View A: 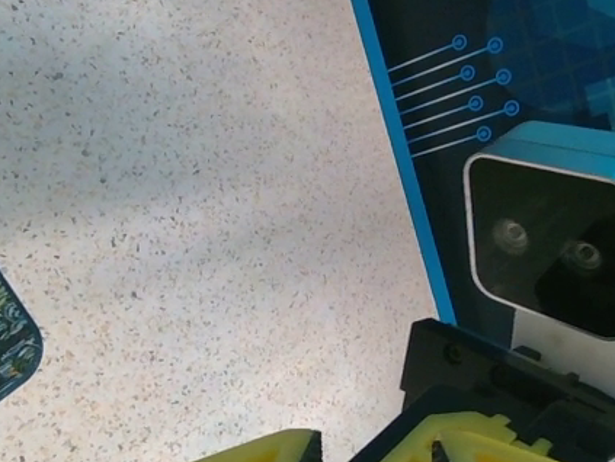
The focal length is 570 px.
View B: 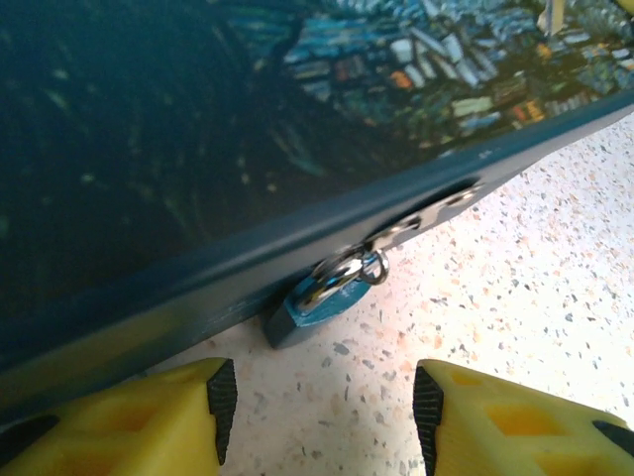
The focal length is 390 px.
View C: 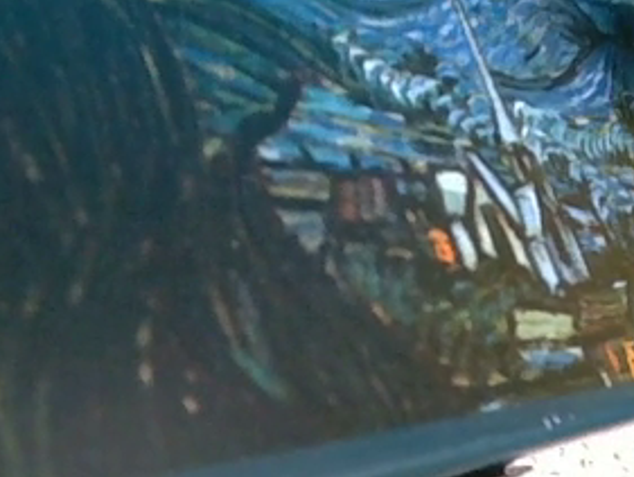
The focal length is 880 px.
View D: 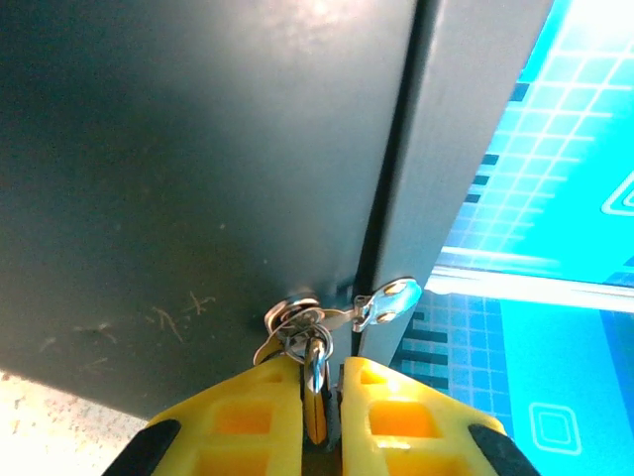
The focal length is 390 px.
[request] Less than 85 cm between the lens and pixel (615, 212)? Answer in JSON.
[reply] {"value": true}
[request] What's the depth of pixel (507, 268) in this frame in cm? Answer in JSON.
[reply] {"value_cm": 77.0}
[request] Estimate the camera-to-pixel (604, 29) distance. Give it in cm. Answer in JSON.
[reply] {"value_cm": 39.7}
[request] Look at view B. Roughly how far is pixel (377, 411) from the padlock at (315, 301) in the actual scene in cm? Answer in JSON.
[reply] {"value_cm": 4.9}
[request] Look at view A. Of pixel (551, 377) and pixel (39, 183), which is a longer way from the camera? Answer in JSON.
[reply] {"value": "pixel (39, 183)"}
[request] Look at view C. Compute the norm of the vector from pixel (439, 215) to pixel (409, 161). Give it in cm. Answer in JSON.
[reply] {"value_cm": 0.5}
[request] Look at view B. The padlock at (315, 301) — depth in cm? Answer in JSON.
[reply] {"value_cm": 8.0}
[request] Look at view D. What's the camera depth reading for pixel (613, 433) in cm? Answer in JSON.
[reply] {"value_cm": 63.8}
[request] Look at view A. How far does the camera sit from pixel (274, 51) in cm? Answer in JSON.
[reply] {"value_cm": 50.6}
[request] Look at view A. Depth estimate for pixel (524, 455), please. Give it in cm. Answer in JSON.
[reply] {"value_cm": 7.4}
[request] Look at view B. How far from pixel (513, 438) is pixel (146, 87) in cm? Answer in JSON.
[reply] {"value_cm": 7.0}
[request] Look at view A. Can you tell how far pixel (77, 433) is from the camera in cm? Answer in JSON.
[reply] {"value_cm": 29.1}
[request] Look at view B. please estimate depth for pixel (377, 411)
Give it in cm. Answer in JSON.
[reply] {"value_cm": 10.8}
